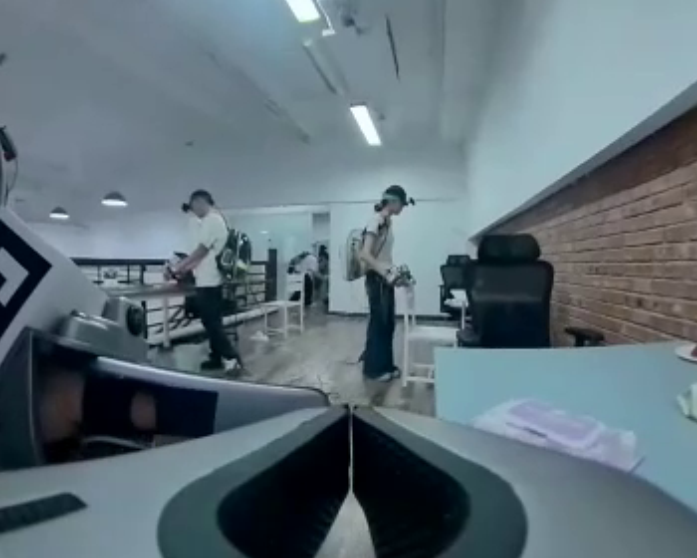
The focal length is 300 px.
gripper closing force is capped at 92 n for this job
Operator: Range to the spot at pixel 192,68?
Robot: Roughly 9 feet from the viewpoint.
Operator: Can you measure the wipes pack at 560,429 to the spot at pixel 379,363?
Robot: Close to 8 feet.
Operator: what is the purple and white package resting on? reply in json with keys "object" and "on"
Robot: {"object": "purple and white package", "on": "light blue tabletop"}
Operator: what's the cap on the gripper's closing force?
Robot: the closing force is capped at 92 n.
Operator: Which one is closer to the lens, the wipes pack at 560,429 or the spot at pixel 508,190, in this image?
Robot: It's the wipes pack at 560,429.
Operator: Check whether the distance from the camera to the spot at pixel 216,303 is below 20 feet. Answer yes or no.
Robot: Yes.
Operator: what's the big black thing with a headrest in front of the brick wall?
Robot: an office chair
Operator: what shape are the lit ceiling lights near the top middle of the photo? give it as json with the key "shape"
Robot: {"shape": "long rectangle"}
